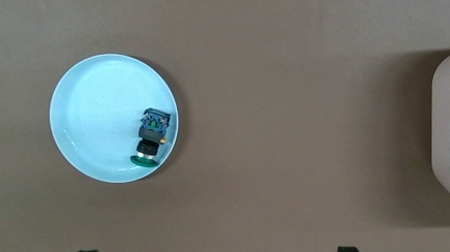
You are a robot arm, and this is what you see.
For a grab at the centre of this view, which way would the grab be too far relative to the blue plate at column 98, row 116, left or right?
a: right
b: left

a: right

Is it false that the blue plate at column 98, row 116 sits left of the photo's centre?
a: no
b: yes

a: no

